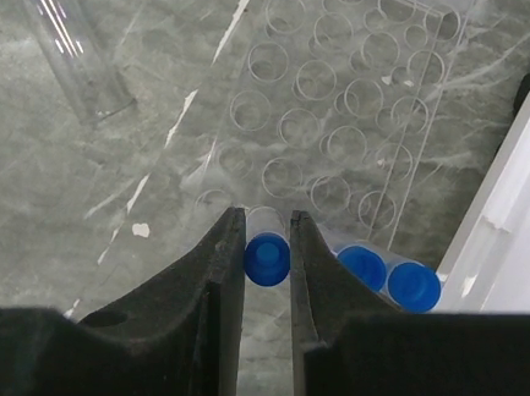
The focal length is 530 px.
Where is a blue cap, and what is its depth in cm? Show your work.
Location: (266, 256)
Edges: (266, 232), (266, 286)
Span in pixels = 286 - 232 = 54 px
Real span: about 1.4 cm
Distance = focal length * real span / span in pixels = 530 * 1.4 / 54 = 13.7 cm
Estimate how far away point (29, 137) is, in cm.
21.1
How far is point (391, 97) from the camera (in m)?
0.232
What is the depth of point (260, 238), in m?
0.140
